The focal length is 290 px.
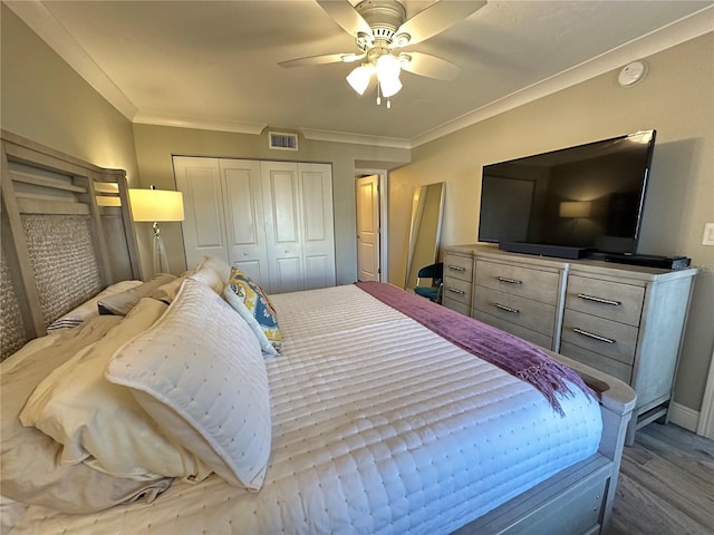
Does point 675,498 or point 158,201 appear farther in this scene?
point 158,201

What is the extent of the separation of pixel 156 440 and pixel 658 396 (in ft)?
8.25

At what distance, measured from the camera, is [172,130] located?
2.97 meters

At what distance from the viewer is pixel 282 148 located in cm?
339

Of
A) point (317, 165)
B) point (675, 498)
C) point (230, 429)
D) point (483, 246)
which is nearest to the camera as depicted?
point (230, 429)

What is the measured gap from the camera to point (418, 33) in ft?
4.40

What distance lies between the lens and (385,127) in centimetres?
337

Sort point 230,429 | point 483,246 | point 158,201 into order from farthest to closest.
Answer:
point 483,246 → point 158,201 → point 230,429

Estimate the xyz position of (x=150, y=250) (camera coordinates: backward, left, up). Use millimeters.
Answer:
(-2951, 2121, 177)

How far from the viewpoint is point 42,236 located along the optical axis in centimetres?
116

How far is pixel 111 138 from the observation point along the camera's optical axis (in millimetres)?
2281

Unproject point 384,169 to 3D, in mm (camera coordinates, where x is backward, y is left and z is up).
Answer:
(-4578, -435, 1552)

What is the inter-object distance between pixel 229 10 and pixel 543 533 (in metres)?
2.54

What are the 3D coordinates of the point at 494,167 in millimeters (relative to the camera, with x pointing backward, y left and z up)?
(-2596, -1242, 900)

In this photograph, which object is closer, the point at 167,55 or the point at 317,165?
the point at 167,55

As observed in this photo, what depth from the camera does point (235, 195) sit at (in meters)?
3.30

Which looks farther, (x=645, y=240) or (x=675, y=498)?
(x=645, y=240)

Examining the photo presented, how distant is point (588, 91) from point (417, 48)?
1332 mm

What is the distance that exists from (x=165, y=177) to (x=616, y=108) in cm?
393

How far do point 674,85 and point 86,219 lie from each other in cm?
339

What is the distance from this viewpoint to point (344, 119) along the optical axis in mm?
3068

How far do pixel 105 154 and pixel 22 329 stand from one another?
5.63 ft

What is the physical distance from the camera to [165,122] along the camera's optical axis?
2920mm
